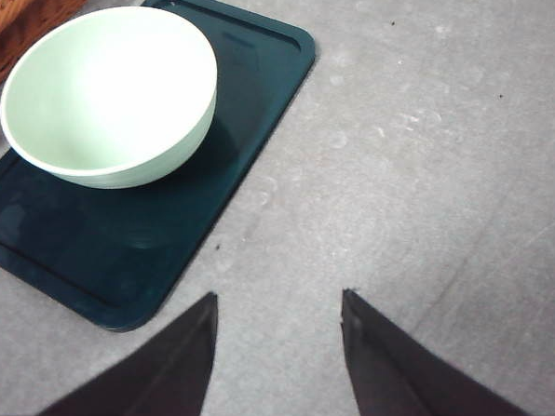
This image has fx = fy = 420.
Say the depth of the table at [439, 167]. 295 millimeters
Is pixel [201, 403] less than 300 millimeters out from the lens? yes
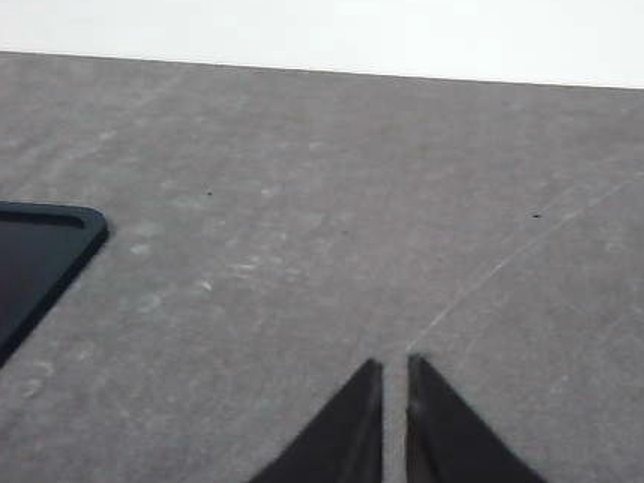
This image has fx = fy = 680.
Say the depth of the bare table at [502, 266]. 401 millimeters
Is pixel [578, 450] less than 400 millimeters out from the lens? yes
